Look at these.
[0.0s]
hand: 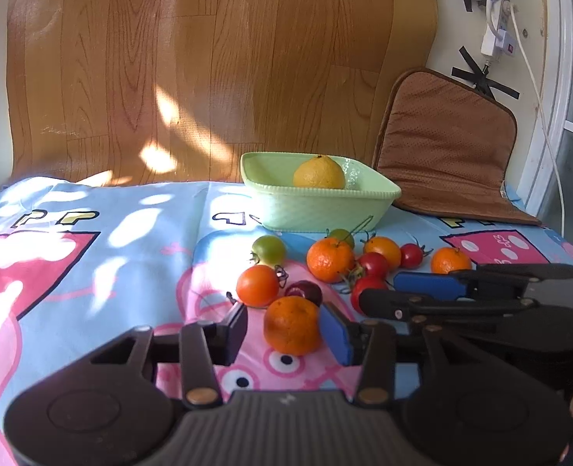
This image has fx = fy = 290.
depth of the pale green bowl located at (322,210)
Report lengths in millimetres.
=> It's roughly 290mm from the lens.
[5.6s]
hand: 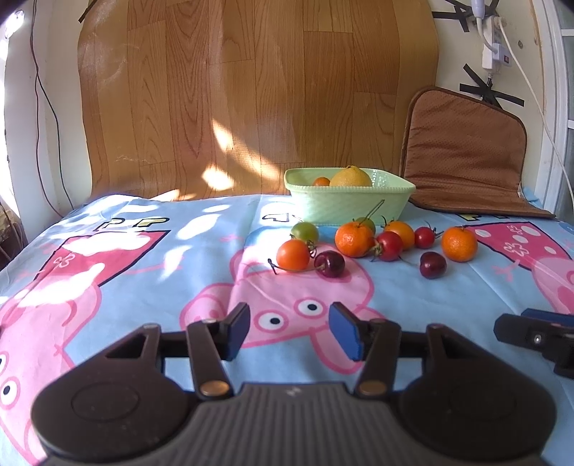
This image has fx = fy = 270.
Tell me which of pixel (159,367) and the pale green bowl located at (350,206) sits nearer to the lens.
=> Should be pixel (159,367).
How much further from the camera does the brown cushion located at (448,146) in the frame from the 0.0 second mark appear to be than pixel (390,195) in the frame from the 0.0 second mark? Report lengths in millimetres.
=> Close to 203mm.
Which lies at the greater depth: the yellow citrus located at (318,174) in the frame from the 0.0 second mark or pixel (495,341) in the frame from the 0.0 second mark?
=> Probably the yellow citrus located at (318,174) in the frame from the 0.0 second mark.
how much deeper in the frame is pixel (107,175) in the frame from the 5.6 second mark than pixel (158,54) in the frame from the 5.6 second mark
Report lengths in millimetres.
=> Close to 119mm.
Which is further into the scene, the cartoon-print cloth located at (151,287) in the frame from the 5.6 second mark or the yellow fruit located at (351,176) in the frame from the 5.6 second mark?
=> The yellow fruit.
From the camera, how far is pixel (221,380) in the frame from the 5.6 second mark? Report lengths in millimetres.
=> Its depth is about 62mm.
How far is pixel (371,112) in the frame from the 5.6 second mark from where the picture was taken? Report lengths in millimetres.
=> Approximately 459mm.
